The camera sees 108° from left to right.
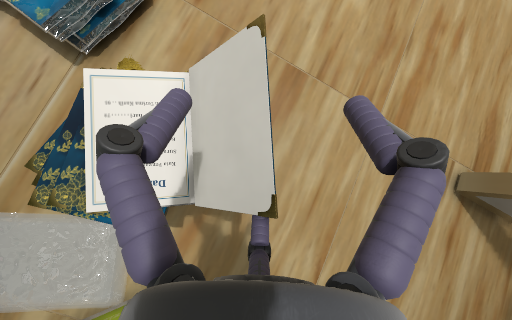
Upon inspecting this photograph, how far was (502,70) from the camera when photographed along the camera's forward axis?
540 mm

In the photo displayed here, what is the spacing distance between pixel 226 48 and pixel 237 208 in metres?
0.14

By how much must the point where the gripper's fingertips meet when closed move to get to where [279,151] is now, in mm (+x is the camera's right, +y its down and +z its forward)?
(44, -5, 268)

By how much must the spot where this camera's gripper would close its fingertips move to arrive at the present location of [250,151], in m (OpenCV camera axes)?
(-0.010, 0.007, 0.019)

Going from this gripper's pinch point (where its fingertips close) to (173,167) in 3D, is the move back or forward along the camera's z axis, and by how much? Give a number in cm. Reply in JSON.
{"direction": "forward", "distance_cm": 7.1}

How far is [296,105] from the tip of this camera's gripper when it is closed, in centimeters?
31.2

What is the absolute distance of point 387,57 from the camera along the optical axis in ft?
1.52

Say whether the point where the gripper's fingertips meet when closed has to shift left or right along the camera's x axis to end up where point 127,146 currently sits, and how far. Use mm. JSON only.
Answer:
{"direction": "left", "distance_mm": 51}

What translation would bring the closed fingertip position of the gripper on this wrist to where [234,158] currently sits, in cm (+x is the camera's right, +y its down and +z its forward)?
(-2.4, 1.2, 3.1)

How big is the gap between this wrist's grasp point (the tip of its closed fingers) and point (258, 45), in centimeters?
7.4

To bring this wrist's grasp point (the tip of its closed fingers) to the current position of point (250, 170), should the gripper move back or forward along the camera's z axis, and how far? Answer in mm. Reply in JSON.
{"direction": "forward", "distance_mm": 19}

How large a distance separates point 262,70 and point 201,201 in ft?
0.44

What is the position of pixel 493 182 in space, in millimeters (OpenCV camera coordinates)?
(526, 50, 415)

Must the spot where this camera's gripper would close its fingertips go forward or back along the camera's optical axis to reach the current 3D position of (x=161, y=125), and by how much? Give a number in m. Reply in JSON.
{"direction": "back", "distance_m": 0.048}

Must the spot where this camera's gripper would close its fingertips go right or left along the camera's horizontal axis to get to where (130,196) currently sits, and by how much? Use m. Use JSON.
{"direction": "left", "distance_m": 0.045}

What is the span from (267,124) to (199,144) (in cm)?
8.8

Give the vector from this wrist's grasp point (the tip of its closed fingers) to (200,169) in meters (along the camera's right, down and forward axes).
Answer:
(-0.063, 0.023, 0.064)

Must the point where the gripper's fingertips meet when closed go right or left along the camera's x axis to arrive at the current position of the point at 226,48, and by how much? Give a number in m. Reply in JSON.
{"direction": "left", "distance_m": 0.032}

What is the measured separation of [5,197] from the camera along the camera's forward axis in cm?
30.3

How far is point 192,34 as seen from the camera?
0.38 m
